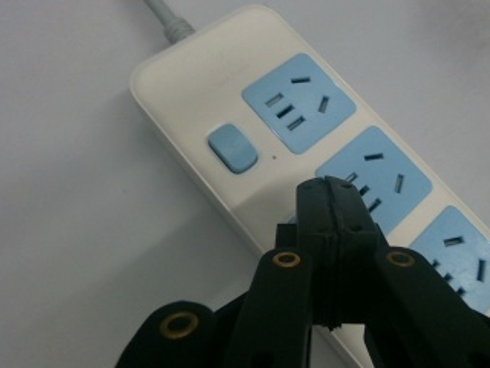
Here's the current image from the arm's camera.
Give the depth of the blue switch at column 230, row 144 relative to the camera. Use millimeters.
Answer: 118 millimeters
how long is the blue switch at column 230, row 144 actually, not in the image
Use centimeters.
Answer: 1.8 centimeters
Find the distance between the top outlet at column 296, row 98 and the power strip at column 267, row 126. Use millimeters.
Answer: 17 millimeters
